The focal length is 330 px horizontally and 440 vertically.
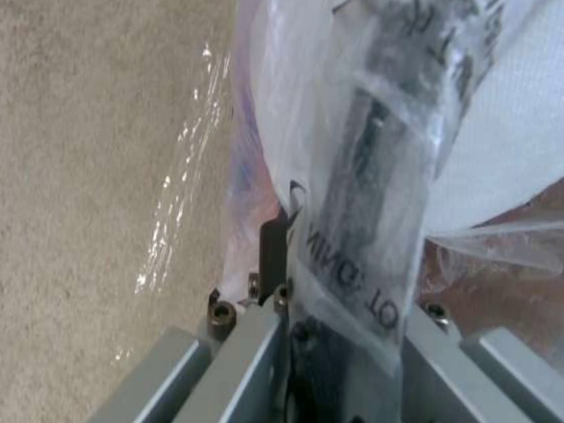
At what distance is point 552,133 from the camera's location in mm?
124

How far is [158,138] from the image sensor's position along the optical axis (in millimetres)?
399

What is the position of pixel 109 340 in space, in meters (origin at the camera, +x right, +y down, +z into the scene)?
(-0.220, 0.123, 0.410)

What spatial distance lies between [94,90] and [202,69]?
127mm

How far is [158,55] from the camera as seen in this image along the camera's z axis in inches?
15.31

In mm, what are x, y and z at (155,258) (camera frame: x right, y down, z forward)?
(-161, 45, 412)

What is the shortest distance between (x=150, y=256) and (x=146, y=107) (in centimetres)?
13.9

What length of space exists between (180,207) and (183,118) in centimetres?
8.3

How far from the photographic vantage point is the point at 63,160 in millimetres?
382

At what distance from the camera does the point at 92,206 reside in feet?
1.289

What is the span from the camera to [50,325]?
0.390 m

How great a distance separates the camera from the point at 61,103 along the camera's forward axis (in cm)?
37.6

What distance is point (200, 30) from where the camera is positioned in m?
0.394

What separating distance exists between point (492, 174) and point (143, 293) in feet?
1.283

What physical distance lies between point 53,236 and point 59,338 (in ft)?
0.311

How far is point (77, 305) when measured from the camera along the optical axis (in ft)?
1.303

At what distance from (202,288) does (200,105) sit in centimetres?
17.5

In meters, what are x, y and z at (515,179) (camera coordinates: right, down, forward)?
(0.102, -0.010, 0.145)
